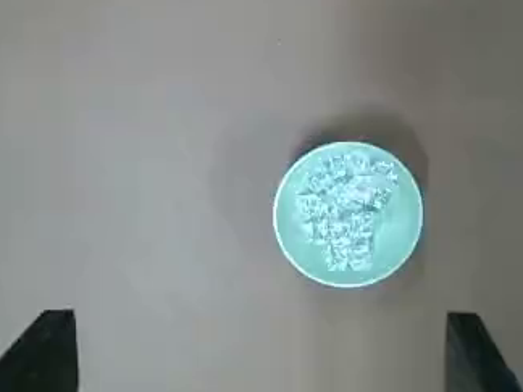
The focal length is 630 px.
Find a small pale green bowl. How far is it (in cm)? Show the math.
Location: (397, 237)
Edge pixels: (273, 215), (422, 215)
Size in pixels = 422 - 273 = 149 px
Real size ≈ 14.0 cm
Distance from the camera = focal length * real size / size in pixels = 630 * 14.0 / 149 = 59.2 cm
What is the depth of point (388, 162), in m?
0.588
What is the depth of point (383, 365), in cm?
63.6
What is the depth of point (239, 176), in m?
0.620
